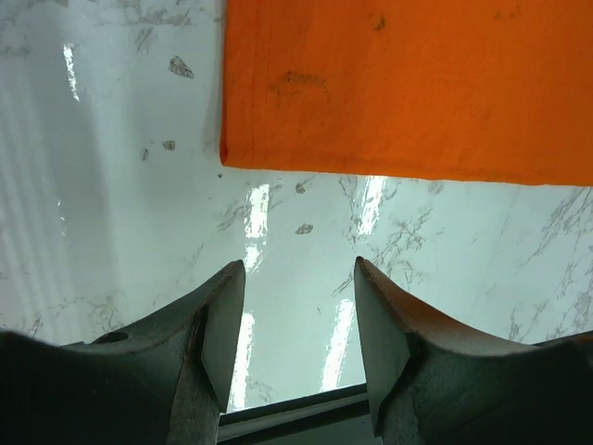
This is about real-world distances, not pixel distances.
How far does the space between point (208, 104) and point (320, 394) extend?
22.6cm

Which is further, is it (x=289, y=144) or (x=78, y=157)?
(x=289, y=144)

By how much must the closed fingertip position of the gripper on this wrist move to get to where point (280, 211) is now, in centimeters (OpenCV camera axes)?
(-1.0, -2.5, 5.0)

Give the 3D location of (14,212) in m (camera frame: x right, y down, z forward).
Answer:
(-0.122, -0.005, 0.152)

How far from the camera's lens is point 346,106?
18.7 cm

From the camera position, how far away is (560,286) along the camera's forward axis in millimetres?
346

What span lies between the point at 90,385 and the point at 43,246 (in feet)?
0.478

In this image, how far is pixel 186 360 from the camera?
7.4cm

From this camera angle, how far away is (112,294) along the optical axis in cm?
18.3

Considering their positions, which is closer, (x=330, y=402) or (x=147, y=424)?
(x=147, y=424)

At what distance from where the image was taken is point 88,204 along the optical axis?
0.530ft

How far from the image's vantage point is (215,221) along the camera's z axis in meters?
0.188

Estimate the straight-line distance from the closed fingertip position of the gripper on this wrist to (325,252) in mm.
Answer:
75

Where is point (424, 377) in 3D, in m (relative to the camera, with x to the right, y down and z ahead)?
(0.022, 0.027, 0.064)

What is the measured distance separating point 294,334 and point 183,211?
114 mm

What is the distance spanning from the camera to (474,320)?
1.030ft

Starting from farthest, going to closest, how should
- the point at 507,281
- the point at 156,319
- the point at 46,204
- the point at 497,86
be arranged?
the point at 507,281
the point at 497,86
the point at 46,204
the point at 156,319

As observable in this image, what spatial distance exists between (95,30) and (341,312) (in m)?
0.205

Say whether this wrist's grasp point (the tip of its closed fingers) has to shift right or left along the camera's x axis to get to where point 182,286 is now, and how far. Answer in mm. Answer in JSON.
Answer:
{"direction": "left", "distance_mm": 63}

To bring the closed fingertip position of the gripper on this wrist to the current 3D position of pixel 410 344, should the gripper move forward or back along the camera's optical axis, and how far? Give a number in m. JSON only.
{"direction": "back", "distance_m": 0.077}

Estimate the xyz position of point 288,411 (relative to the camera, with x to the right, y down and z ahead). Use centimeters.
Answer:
(-1.0, 14.1, 27.3)

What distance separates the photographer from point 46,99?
0.141m

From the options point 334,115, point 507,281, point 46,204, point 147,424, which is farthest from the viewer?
point 507,281

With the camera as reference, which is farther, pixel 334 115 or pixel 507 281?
pixel 507 281

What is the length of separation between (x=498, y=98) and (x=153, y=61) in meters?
0.197

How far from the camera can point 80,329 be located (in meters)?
0.184

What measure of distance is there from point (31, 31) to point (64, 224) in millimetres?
77
